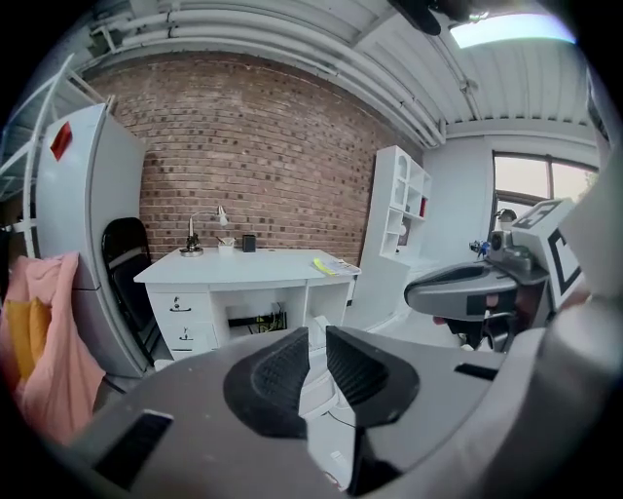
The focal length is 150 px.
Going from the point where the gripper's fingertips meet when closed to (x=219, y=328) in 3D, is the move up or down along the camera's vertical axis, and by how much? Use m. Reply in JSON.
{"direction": "down", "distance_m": 0.408}

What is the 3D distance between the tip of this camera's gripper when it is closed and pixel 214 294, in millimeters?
825

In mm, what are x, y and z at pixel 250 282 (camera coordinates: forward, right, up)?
(637, -290, -144)

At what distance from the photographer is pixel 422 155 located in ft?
6.227

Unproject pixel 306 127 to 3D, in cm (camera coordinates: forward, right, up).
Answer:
(107.1, -6.7, 109.2)

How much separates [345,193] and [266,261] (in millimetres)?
1033

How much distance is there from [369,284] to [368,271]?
0.141 m

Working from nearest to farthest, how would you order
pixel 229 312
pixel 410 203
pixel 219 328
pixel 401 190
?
pixel 219 328 < pixel 229 312 < pixel 401 190 < pixel 410 203

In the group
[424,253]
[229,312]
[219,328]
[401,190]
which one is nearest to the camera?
[219,328]

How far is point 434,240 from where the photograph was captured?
184.4 cm

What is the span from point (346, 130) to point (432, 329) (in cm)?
230.4

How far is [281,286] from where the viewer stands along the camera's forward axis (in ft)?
2.447

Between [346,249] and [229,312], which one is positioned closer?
[229,312]

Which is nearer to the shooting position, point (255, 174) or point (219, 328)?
point (219, 328)

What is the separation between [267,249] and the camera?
1161mm

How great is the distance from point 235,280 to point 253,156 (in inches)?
37.03

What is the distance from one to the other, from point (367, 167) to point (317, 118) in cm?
73.0

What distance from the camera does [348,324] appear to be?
1.456 m

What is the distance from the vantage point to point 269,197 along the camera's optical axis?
1.110 metres

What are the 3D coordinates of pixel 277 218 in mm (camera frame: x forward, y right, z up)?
(1188, -298, 266)

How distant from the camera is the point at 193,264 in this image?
2.185ft

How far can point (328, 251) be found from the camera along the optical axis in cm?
149.3

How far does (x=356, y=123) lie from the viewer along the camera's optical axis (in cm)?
126.0

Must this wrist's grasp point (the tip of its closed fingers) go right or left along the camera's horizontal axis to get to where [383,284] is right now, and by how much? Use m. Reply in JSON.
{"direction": "right", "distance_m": 0.690}

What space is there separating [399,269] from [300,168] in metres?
1.258

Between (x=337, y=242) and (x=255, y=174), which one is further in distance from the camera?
(x=337, y=242)

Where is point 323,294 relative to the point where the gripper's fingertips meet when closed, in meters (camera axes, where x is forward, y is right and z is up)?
(1.091, 0.075, -0.316)
